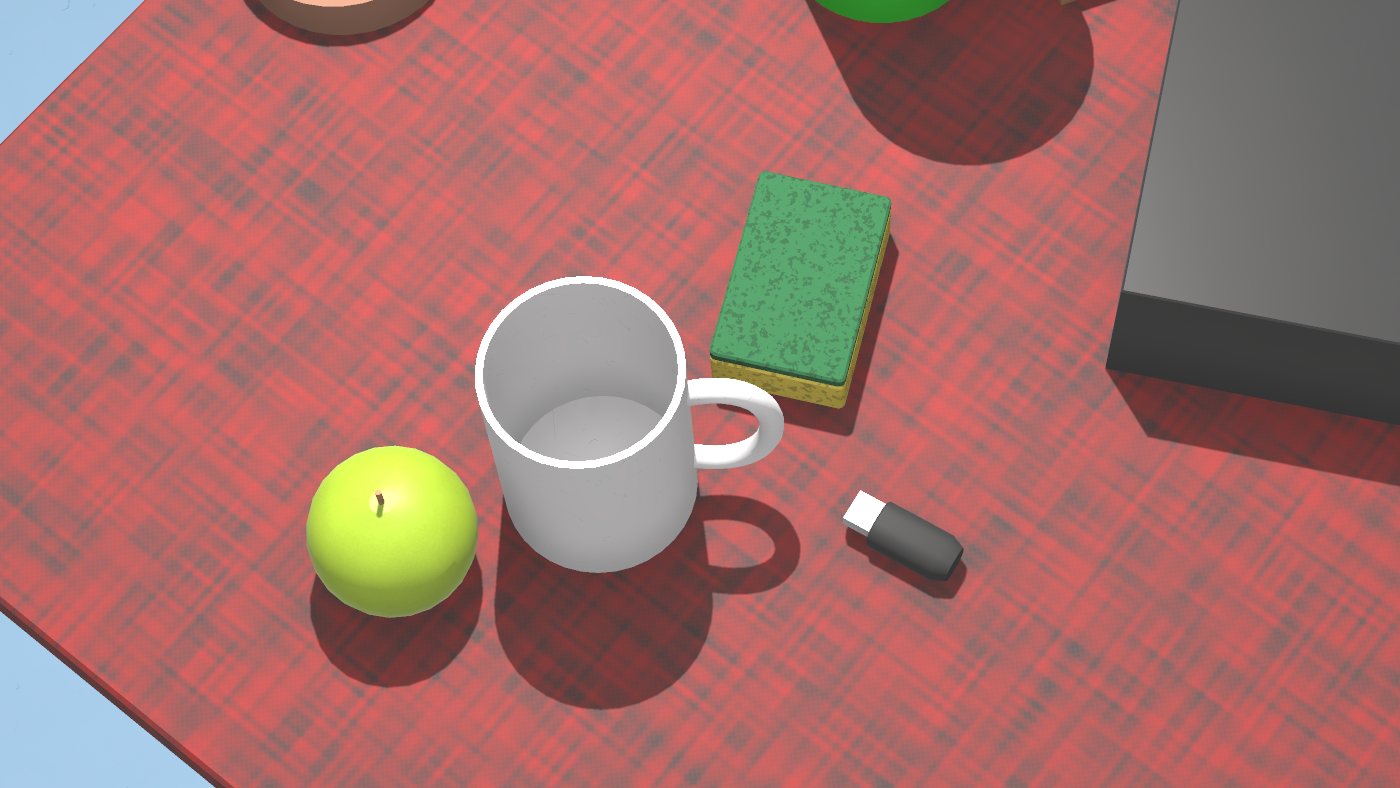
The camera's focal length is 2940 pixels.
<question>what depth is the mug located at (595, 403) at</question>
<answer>4.0 feet or so.</answer>
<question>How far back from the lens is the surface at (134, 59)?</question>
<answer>Looks like 4.3 feet.</answer>
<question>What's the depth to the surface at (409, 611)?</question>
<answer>Close to 3.8 feet.</answer>
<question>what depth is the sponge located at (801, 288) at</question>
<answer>Roughly 4.0 feet.</answer>
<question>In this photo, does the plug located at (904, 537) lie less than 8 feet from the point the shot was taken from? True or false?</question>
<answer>True</answer>
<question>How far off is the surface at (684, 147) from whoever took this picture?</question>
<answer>Maybe 4.2 feet.</answer>
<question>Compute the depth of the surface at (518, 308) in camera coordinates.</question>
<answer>Roughly 3.7 feet.</answer>
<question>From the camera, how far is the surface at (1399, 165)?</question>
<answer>Its depth is about 3.9 feet.</answer>
